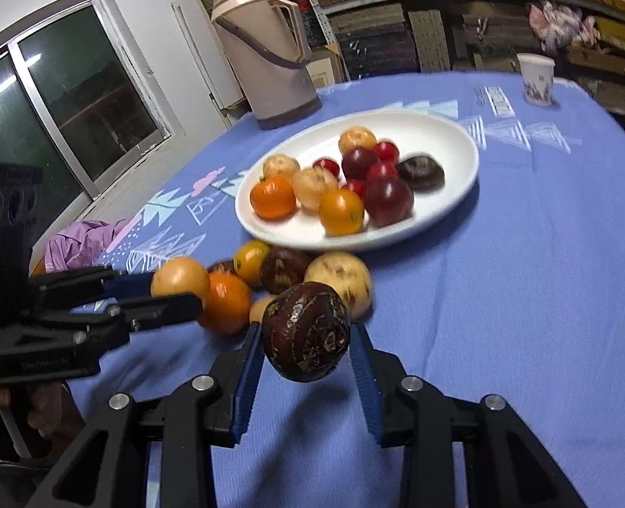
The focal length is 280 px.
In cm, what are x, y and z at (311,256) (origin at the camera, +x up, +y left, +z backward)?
(-0.2, 0.1, -21.5)

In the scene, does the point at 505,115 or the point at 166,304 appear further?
the point at 505,115

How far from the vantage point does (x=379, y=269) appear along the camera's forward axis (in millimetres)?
208

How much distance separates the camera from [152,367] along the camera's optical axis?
209 mm

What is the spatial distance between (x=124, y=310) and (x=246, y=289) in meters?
0.090

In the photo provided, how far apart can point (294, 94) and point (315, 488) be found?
62.6cm

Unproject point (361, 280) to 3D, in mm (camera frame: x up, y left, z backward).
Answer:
(-16, -29, -167)

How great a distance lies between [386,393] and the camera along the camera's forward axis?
0.075 meters

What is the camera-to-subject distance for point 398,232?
0.184 meters

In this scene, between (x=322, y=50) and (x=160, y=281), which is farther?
(x=322, y=50)

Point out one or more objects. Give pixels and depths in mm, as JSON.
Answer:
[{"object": "tan fruit", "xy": [179, 277], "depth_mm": 154}, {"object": "purple cloth", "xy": [80, 245], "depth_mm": 739}, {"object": "dark brown fruit", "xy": [306, 330], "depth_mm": 106}]

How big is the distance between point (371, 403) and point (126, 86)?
174.4 centimetres

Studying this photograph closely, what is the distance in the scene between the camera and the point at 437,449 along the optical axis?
0.163 feet

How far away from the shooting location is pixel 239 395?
0.075 meters

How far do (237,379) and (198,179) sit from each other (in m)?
0.502

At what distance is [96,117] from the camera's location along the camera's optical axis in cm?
102.4

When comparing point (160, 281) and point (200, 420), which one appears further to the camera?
point (160, 281)

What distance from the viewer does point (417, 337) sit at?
16.0 cm
